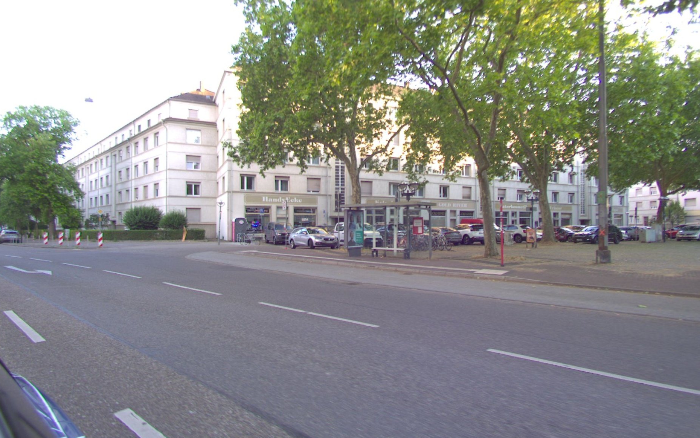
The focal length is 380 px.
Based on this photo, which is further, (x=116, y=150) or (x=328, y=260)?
(x=116, y=150)

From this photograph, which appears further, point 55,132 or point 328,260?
point 55,132

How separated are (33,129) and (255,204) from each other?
32.3 meters

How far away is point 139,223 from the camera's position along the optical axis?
37838mm

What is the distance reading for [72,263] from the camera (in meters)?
16.3

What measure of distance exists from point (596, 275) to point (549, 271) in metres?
1.37

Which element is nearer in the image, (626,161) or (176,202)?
(626,161)

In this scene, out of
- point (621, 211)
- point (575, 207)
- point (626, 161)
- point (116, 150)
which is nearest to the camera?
point (626, 161)

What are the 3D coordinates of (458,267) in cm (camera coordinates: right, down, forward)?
(396, 174, 1384)

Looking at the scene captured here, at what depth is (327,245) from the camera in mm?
23368

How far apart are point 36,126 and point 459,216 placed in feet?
176

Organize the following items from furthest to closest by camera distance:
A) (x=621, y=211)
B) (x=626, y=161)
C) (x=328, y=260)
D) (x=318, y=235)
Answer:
(x=621, y=211) → (x=626, y=161) → (x=318, y=235) → (x=328, y=260)

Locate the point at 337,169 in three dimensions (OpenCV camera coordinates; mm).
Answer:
(-1415, -5376, 42372)

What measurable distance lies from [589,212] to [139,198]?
68102mm

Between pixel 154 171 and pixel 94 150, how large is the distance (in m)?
31.8

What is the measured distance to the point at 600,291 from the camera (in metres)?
9.72

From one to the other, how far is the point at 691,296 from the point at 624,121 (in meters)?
17.1

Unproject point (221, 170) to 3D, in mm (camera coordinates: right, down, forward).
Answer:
(-13787, -5064, 40172)

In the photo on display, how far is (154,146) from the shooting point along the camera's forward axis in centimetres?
4579

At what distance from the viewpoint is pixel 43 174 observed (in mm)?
45813

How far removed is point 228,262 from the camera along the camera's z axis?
17497 mm

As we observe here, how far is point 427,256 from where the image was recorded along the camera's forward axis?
60.8 feet

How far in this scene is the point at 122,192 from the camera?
178 ft
